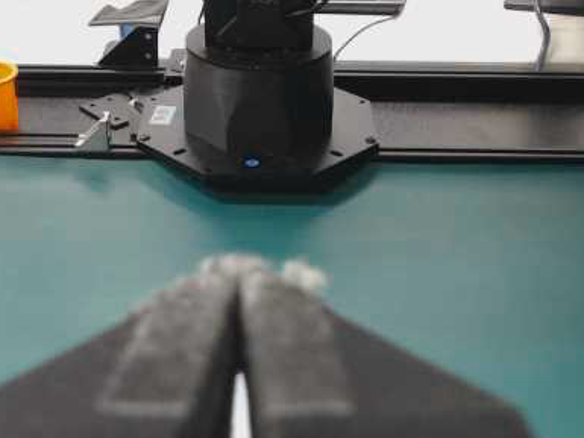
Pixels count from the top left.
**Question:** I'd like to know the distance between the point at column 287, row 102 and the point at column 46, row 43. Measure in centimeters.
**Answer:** Straight line: 210.5 centimeters.

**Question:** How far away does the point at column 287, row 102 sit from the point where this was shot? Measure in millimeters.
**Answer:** Roughly 763 millimeters.

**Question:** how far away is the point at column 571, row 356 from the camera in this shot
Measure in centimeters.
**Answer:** 61.7 centimeters.

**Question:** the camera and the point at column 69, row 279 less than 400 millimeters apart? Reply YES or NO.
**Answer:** NO

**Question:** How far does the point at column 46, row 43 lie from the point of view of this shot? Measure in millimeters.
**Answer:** Estimated at 2717 millimeters.

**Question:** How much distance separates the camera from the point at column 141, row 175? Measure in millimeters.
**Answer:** 798 millimeters.

